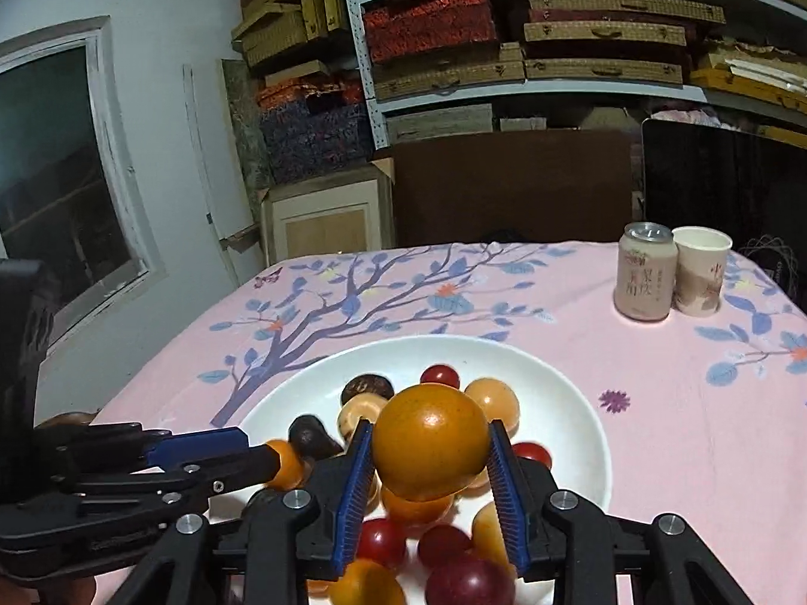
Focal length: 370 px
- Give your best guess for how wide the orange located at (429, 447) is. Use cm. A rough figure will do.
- 4 centimeters.
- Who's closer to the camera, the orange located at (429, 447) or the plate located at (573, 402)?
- The orange.
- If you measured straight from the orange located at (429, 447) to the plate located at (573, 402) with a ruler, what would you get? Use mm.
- 161 millimeters.
